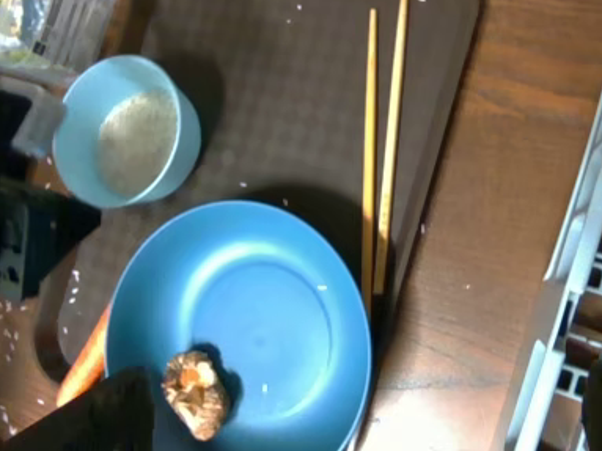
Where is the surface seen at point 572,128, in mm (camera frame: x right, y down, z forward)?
(185, -67, 324)

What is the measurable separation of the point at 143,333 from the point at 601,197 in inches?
13.08

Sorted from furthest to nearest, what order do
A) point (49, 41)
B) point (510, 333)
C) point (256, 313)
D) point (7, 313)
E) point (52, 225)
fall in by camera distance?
point (7, 313), point (49, 41), point (256, 313), point (52, 225), point (510, 333)

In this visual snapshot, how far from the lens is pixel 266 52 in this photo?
1.375 ft

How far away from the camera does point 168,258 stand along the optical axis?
0.403 meters

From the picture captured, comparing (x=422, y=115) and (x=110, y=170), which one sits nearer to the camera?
(x=422, y=115)

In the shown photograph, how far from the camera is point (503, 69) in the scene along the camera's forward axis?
1.135 feet

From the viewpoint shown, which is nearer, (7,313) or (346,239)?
(346,239)

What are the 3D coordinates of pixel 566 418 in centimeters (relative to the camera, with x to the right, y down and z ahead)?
(16.9, 12.3, 30.4)

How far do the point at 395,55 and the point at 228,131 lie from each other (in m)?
0.147

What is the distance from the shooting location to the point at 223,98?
43.1cm

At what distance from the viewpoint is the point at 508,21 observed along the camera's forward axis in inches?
13.69

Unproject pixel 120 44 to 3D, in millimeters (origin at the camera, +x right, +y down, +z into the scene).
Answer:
(-160, -163, 481)

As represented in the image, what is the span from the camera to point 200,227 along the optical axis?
390 mm

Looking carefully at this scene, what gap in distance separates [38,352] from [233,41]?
1.043 feet

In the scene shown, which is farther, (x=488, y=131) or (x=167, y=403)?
(x=167, y=403)

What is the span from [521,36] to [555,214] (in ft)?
0.426

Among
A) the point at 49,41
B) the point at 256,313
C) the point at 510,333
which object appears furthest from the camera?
the point at 49,41

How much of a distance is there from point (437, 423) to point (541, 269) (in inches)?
5.02

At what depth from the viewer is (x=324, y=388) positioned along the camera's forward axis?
0.365 m

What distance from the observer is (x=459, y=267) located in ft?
1.136

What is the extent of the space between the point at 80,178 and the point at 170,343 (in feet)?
0.496

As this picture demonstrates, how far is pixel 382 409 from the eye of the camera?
359 mm
